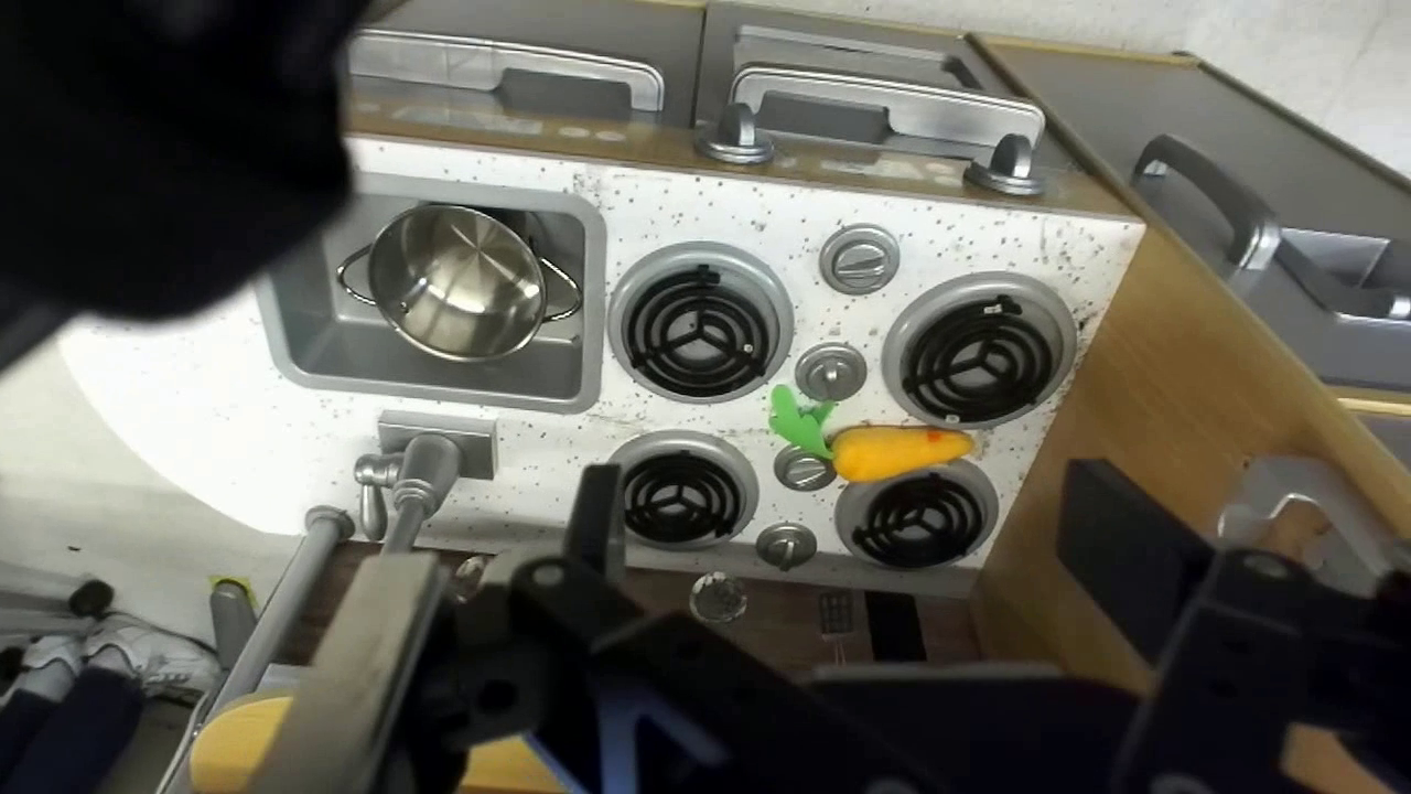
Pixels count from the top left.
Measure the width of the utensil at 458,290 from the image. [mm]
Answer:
Approx. 125mm.
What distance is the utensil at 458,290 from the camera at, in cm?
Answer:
Approx. 58.3cm.
